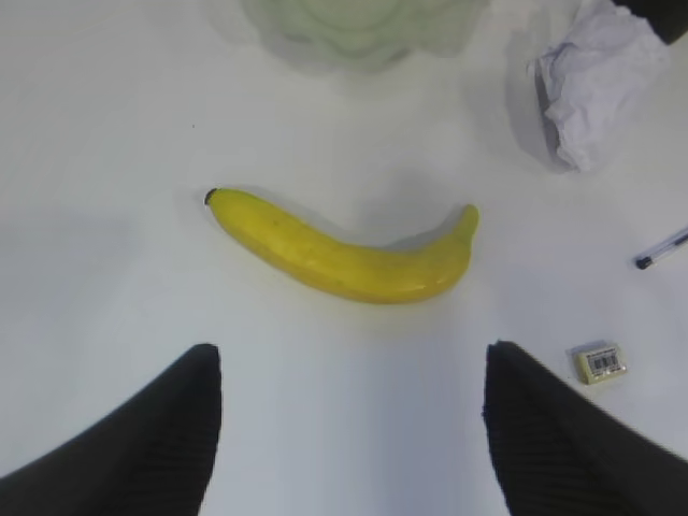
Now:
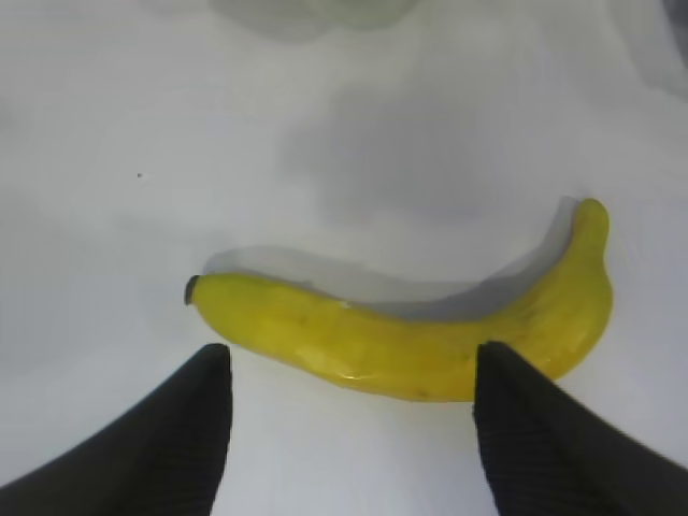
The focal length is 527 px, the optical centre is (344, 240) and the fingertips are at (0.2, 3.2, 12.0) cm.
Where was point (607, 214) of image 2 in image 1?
[478, 214]
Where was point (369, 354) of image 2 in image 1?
[312, 251]
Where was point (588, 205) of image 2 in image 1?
[467, 208]
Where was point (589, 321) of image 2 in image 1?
[453, 271]
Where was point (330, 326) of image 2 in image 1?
[292, 229]
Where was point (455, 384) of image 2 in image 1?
[357, 279]
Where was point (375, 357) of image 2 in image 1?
[315, 254]
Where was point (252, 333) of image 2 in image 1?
[242, 224]
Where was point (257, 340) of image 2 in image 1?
[244, 229]
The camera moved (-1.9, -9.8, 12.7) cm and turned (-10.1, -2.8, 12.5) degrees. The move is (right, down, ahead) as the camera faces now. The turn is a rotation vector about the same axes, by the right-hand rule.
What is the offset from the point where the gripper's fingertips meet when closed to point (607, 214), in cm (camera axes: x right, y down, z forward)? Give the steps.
Match in image 1: (478, 214)
Lens distortion: small
With the camera's turn undone = (478, 214) rotated by (10.1, 2.8, -12.5) degrees = (490, 86)
Disparity in y = 86 - 214 = -128 px
Pixels from centre = 86 - 240 = -154 px
Depth = (focal length × move down - pixels from centre × move ahead) / disparity = (527 × (-9.8) - (-154) × 12.7) / (-128) = (-5164.6 - (-1955.8)) / (-128) = -3208.8 / (-128) = 25.1 cm
Right of the camera = (x - centre x) × depth / focal length = (607 - 344) × 25.1 / 527 = 12.5 cm
Down from the camera = (y - centre y) × depth / focal length = (214 - 240) × 25.1 / 527 = -1.2 cm
From the fingertips = (right, down, depth) - fingertips = (12.5, -1.2, 25.1) - (0.2, 3.2, 12.0) = (12.3, -4.4, 13.1) cm
Between the fingers? no
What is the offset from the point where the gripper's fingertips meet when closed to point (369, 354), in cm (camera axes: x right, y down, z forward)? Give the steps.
Match in image 1: (312, 251)
Lens distortion: small
With the camera's turn undone = (312, 251) rotated by (10.1, 2.8, -12.5) degrees = (330, 162)
Disparity in y = 162 - 354 = -192 px
Pixels from centre = 162 - 240 = -78 px
Depth = (focal length × move down - pixels from centre × move ahead) / disparity = (527 × (-9.8) - (-78) × 12.7) / (-192) = (-5164.6 - (-990.6)) / (-192) = -4174 / (-192) = 21.7 cm
Right of the camera = (x - centre x) × depth / focal length = (369 - 344) × 21.7 / 527 = 1.0 cm
Down from the camera = (y - centre y) × depth / focal length = (354 - 240) × 21.7 / 527 = 4.7 cm
From the fingertips = (right, down, depth) - fingertips = (1.0, 4.7, 21.7) - (0.2, 3.2, 12.0) = (0.8, 1.5, 9.7) cm
Between the fingers? no
